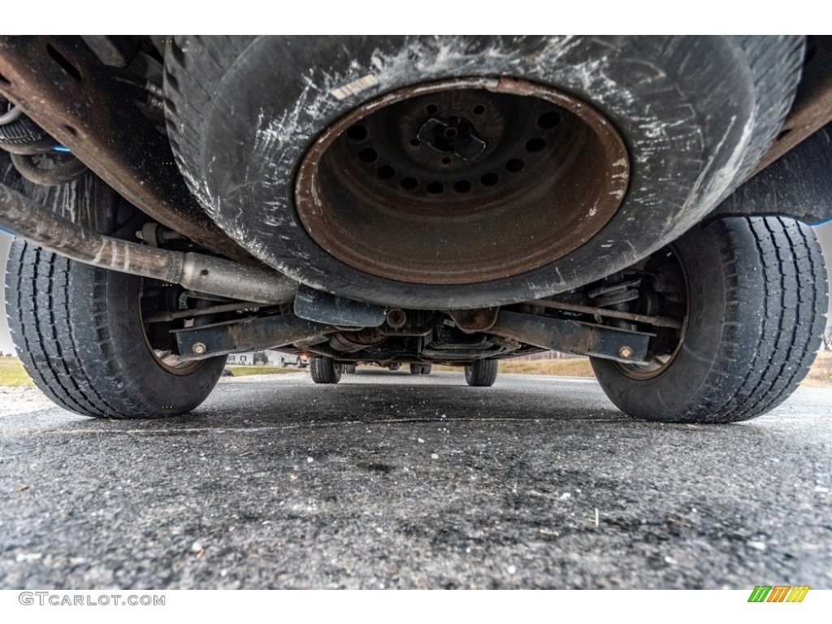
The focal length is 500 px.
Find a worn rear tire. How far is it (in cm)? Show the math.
Pixel: (735, 325)
Edge pixels: (664, 420), (807, 226)
Span in pixels = √((807 - 664)² + (420 - 226)²) = 241 px
Actual span ≈ 59.8 cm
Depth = focal length · actual span / span in pixels = 500 · 59.8 / 241 = 124.1 cm
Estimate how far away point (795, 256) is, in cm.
123.0
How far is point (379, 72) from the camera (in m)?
0.585
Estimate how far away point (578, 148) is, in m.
0.813
